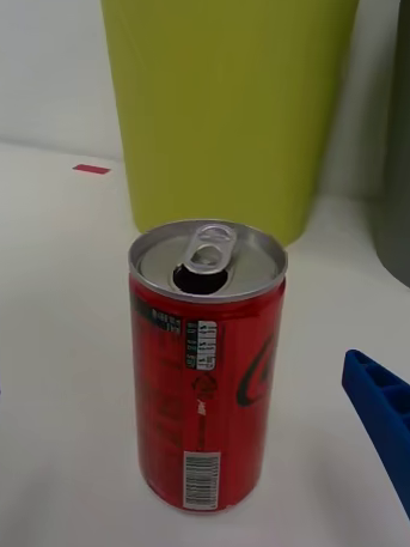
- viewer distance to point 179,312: 5.4 inches
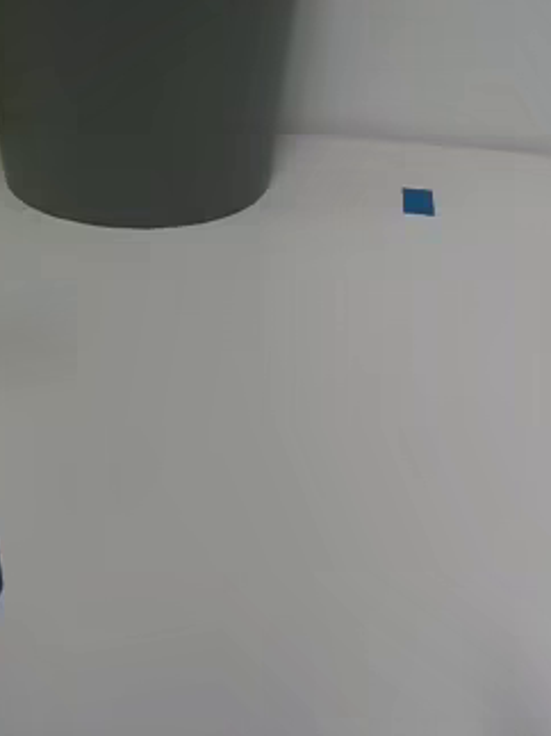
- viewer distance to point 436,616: 10.9 inches
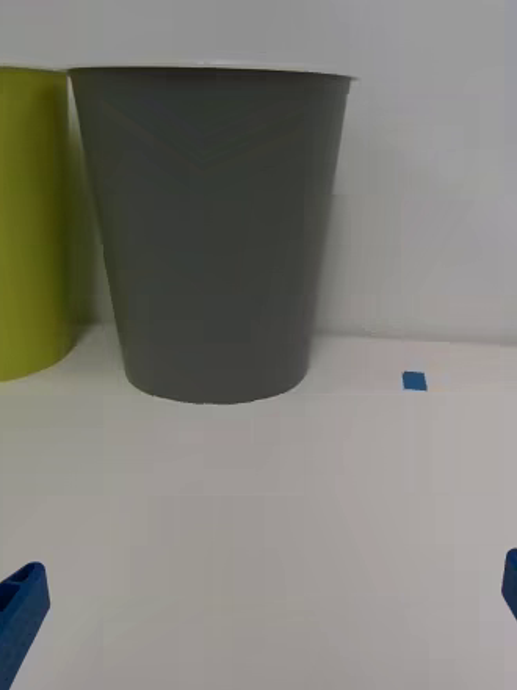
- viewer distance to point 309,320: 19.7 inches
